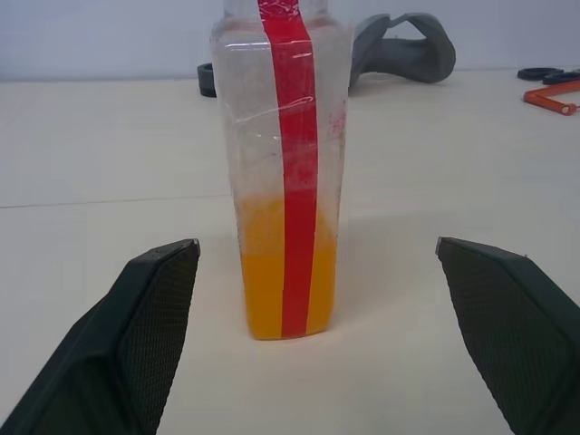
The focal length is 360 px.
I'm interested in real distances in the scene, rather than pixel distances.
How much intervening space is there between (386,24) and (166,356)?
0.53 metres

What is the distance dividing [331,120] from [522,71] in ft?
1.95

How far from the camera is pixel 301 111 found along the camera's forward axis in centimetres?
12.9

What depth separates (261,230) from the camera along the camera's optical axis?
0.488ft

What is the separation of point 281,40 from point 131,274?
8.9 cm

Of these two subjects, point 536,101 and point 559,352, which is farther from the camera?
point 536,101

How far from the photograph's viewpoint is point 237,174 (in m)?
0.14

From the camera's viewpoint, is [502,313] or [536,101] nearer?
[502,313]

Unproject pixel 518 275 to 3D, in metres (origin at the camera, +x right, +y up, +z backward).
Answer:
(0.045, -0.011, -0.072)

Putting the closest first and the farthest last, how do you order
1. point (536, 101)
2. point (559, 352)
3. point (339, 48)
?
point (559, 352), point (339, 48), point (536, 101)

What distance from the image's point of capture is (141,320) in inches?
2.56

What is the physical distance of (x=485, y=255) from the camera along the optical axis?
0.08 metres

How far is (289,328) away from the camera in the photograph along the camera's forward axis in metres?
0.18

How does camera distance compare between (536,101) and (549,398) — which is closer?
(549,398)

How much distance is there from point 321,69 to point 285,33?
0.055ft

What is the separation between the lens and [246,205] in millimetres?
144

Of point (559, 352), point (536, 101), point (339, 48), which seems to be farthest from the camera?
point (536, 101)

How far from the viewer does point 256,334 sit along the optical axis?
6.97 inches

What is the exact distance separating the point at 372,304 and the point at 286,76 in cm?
12.9

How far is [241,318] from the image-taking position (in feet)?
0.62

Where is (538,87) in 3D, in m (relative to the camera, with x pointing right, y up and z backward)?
(0.358, 0.193, -0.526)

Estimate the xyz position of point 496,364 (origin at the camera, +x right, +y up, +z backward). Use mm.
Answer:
(43, -32, -77)

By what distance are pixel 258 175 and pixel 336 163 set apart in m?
0.03
